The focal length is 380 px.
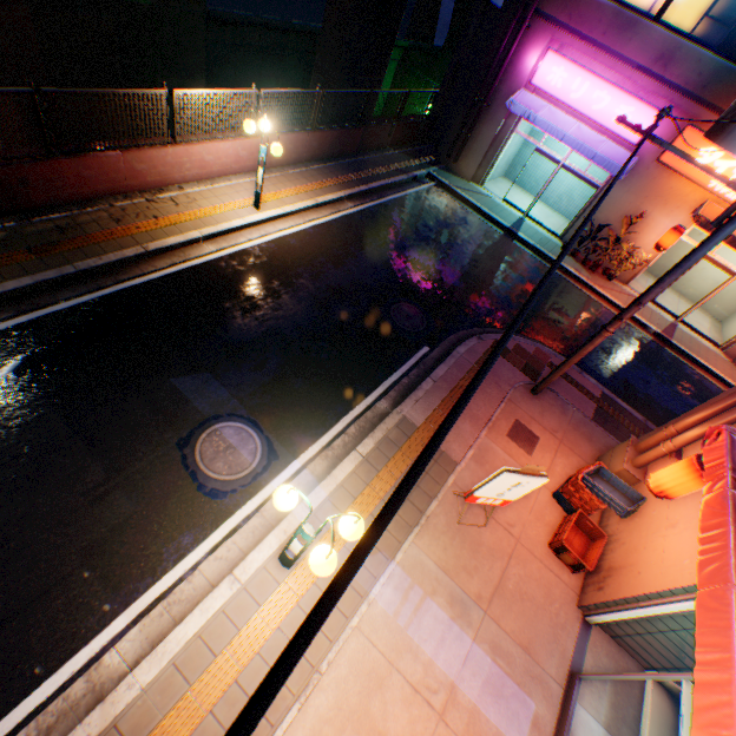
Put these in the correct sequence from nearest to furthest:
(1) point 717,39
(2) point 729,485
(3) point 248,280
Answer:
(2) point 729,485 → (3) point 248,280 → (1) point 717,39

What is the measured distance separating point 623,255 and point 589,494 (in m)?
12.4

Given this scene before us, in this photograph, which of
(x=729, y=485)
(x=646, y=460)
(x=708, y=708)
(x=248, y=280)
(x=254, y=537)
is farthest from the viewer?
(x=248, y=280)

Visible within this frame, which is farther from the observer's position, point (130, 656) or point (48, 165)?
point (48, 165)

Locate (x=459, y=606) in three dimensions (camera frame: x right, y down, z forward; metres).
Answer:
(1.42, 3.70, 5.89)

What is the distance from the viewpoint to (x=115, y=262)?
25.4 ft

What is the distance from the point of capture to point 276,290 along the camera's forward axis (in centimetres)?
909

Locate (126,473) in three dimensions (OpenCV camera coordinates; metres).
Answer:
(-3.62, 1.58, 5.64)

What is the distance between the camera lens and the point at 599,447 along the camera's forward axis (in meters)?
9.23

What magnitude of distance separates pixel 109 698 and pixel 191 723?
929 millimetres

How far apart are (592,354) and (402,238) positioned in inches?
283

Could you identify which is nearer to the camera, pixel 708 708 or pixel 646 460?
pixel 708 708

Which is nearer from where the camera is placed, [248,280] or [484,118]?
[248,280]

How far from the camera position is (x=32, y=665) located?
419cm

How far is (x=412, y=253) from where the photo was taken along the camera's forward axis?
12.2 metres

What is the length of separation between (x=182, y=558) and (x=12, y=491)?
2.43m

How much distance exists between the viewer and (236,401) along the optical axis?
6966mm

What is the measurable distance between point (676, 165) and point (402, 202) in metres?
9.41

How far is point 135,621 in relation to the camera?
4.69 metres

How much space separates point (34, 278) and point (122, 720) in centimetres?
702

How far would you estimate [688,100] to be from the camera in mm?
12125

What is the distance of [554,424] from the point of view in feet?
30.2

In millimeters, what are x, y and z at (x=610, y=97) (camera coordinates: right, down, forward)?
(8458, -9454, 13188)
